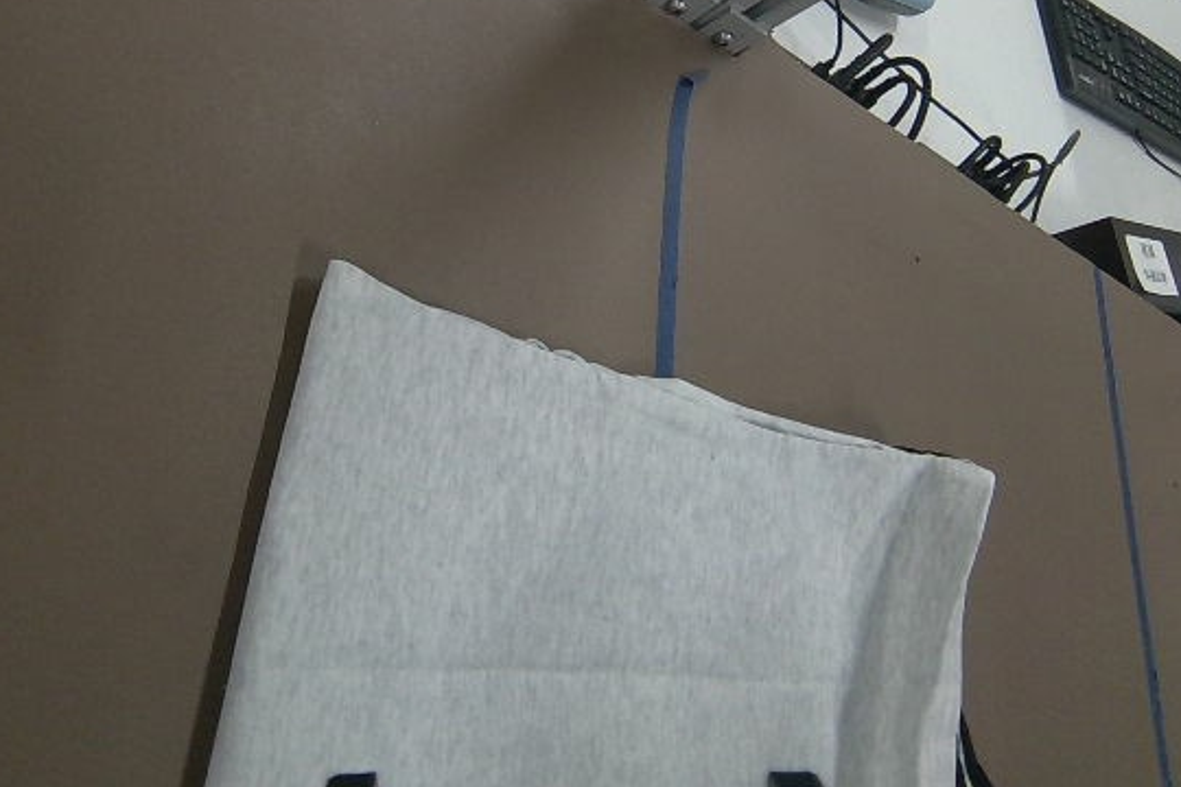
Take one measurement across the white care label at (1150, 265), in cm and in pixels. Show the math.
Physical size ≈ 4.8 cm
Opposite edges: (1142, 239), (1161, 295)
Apparent size = sqrt((1161 - 1142)^2 + (295 - 239)^2) = 59 px
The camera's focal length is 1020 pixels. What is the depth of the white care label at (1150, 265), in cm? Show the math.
Depth = focal length * physical size / apparent size = 1020 * 4.8 / 59 = 83.0 cm
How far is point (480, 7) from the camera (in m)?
0.41
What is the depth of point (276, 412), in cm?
30.9
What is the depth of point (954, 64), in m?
0.89
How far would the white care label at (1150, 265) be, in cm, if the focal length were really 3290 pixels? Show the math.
Depth = focal length * physical size / apparent size = 3290 * 4.8 / 59 = 267.7 cm
